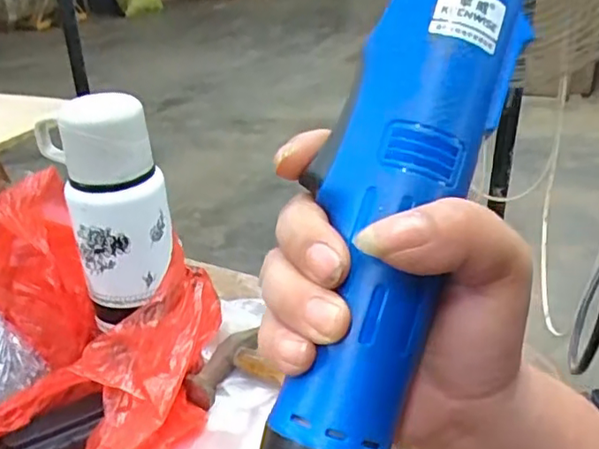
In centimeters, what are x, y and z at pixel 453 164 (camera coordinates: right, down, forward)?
(4.7, -1.8, 18.3)

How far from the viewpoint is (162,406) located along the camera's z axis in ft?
1.475

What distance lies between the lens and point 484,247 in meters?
0.167

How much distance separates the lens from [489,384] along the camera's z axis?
18.8cm

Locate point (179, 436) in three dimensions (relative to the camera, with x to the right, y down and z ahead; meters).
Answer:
(-0.093, 0.165, 0.471)

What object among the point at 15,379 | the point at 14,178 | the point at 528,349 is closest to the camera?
the point at 15,379

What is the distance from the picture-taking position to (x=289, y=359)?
0.173m

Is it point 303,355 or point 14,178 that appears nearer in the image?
point 303,355

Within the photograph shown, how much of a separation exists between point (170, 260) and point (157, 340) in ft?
0.207

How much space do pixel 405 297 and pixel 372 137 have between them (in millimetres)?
51

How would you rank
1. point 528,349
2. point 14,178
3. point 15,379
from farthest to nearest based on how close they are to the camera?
1. point 528,349
2. point 14,178
3. point 15,379

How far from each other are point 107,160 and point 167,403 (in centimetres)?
18.5

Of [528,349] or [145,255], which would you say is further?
[528,349]

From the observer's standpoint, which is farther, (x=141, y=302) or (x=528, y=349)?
(x=528, y=349)

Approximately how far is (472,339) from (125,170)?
1.015 feet

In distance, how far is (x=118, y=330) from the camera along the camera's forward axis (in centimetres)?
46.9

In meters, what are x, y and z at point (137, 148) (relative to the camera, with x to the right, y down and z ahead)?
(-0.114, -0.053, 0.427)

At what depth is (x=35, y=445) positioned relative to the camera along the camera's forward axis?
0.462 metres

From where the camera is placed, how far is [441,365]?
0.189 metres

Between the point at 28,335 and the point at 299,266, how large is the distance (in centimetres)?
40.2

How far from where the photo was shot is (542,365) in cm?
155.3

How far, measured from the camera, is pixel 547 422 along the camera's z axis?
20.3cm

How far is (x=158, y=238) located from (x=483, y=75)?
32.2 centimetres
